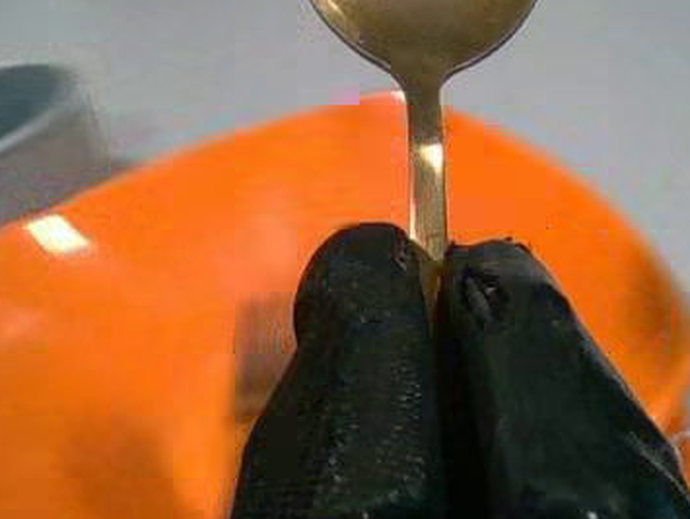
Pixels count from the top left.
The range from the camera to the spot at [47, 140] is 0.275 m.
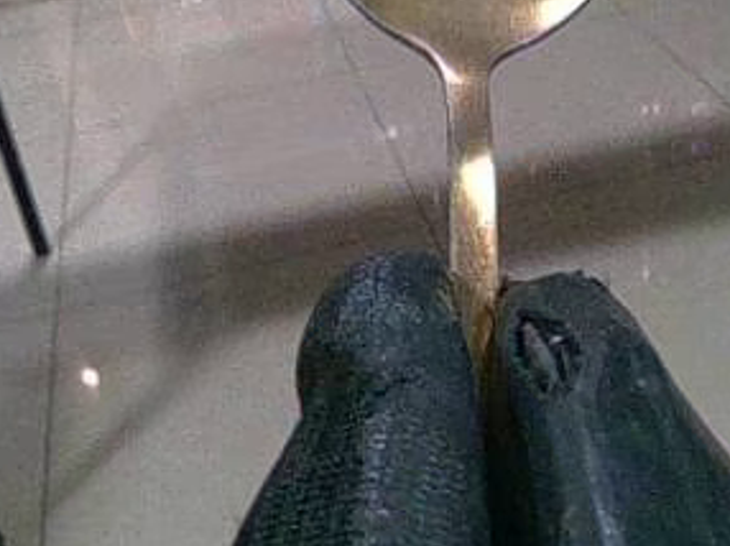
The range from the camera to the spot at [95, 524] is 1.027 m.
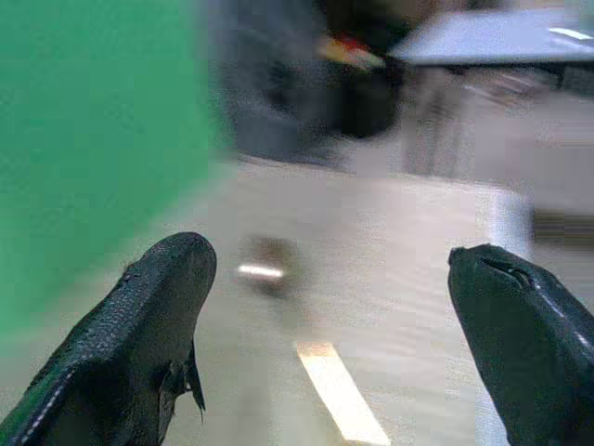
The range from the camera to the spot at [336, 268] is 0.312 m.
